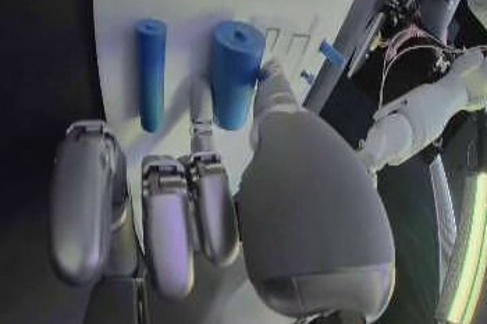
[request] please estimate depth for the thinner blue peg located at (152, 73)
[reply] 8.0 cm
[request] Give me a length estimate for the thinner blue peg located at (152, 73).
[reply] 4.9 cm
